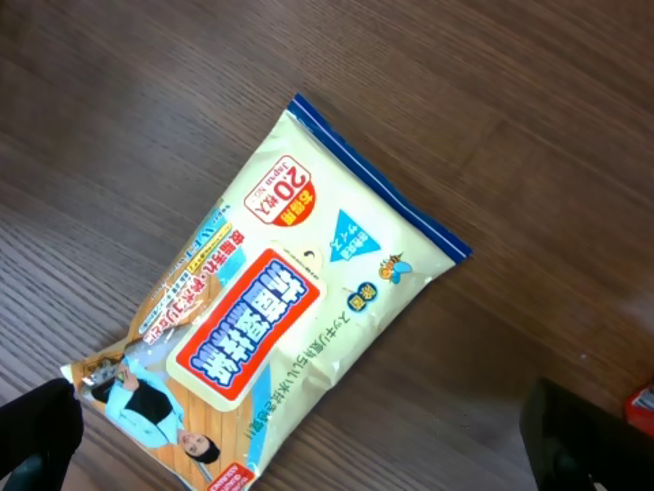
pixel (x=121, y=134) depth estimate = 27 cm
sensor-to-pixel (x=570, y=64) distance = 27 cm
closest to lens, pixel (x=397, y=413) or pixel (x=281, y=216) = pixel (x=281, y=216)
est. distance pixel (x=281, y=216) to pixel (x=397, y=413) = 15 cm
distance camera to pixel (x=608, y=153) = 28 cm
point-to-point distance pixel (x=121, y=134)–pixel (x=210, y=85) = 6 cm
distance camera to pixel (x=210, y=85) = 27 cm
pixel (x=345, y=112) camera depth = 27 cm
